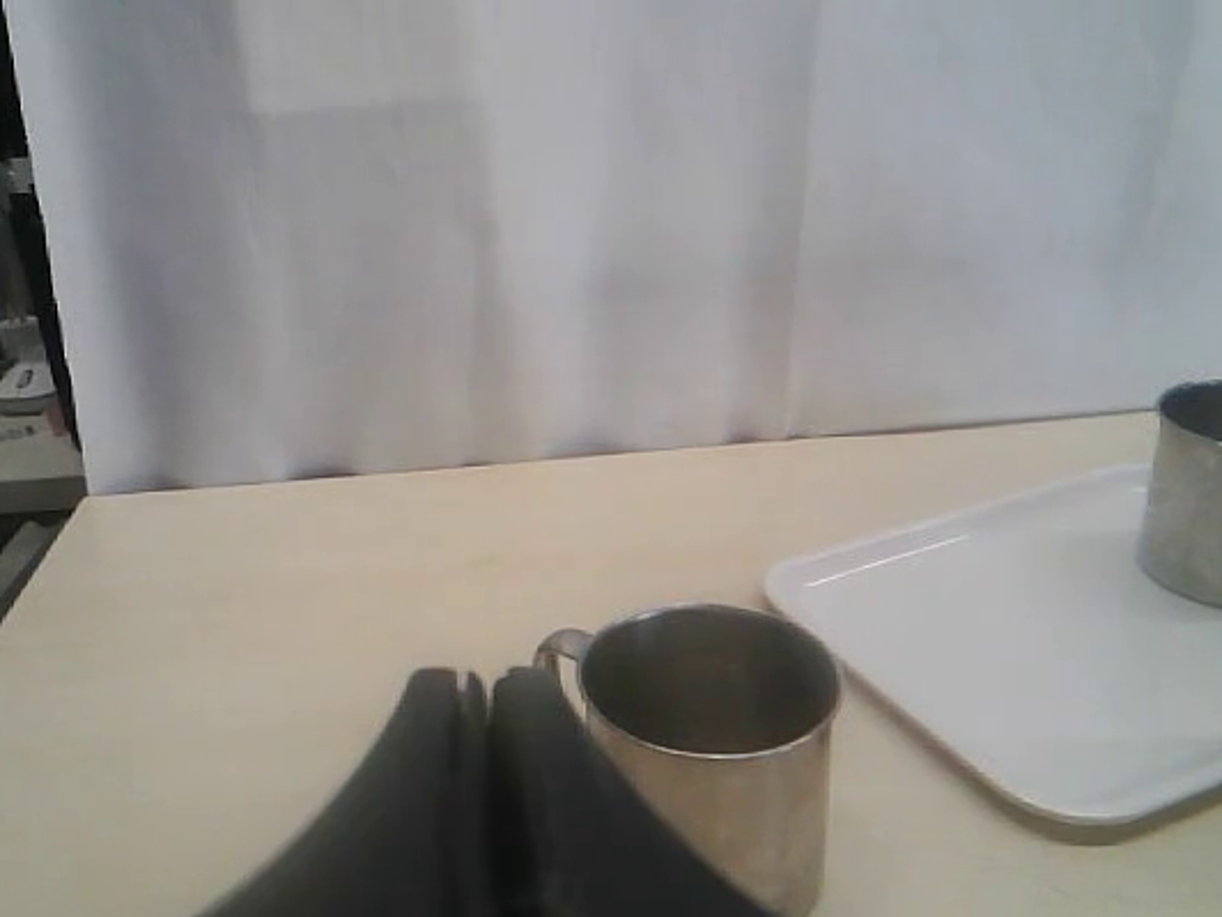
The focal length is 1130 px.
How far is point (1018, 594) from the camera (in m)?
0.518
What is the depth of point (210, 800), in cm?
43.6
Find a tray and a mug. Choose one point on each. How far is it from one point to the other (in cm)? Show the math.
Tray: at (1009, 621), depth ≈ 49.8 cm
Mug: at (1186, 541), depth ≈ 49.7 cm
Gap across the image ≈ 8.3 cm
Depth gap = 49.8 - 49.7 = 0.1 cm
Straight-line distance = √(gap across the image² + depth gap²) = √(8.3² + 0.1²) = 8.3 cm
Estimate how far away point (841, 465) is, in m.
0.654
